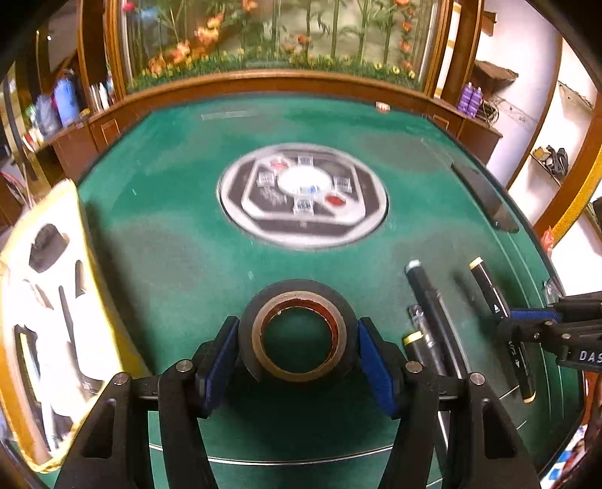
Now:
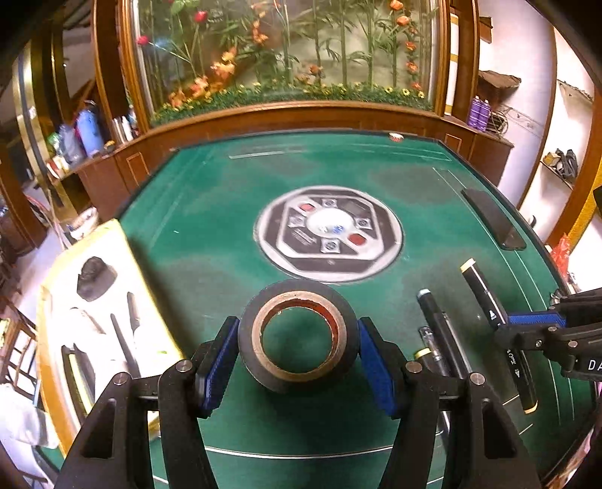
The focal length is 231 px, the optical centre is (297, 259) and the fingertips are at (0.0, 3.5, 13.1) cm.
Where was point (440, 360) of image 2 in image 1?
[433, 347]
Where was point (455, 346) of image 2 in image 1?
[450, 331]
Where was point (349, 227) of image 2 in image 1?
[327, 187]
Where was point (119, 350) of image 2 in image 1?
[64, 328]
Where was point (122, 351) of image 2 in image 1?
[67, 328]
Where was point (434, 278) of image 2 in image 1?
[423, 250]
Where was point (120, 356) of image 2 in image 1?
[65, 335]
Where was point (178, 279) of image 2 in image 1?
[129, 243]
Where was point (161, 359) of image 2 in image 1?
[97, 336]
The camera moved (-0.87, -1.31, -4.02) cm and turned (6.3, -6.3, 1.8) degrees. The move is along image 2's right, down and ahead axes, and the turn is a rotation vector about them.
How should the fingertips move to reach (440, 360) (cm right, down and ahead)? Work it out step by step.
Same point in image 1: (433, 347)
Lens distortion: too large to triangulate
Estimated depth ≈ 16.0 cm
Right of the camera ≈ 12.5 cm
Down from the camera ≈ 8.9 cm
From the fingertips = (right, down, depth) - fingertips = (12.5, 8.9, 16.0) - (0.0, 3.5, 13.1) = (12.5, 5.4, 2.9) cm
Between the fingers? no
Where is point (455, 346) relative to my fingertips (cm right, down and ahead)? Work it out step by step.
Same point in image 1: (450, 331)
Lens distortion: too large to triangulate
Estimated depth ≈ 16.5 cm
Right of the camera ≈ 14.5 cm
Down from the camera ≈ 8.0 cm
From the fingertips = (right, down, depth) - fingertips = (14.5, 8.0, 16.5) - (0.0, 3.5, 13.1) = (14.5, 4.5, 3.4) cm
Between the fingers? no
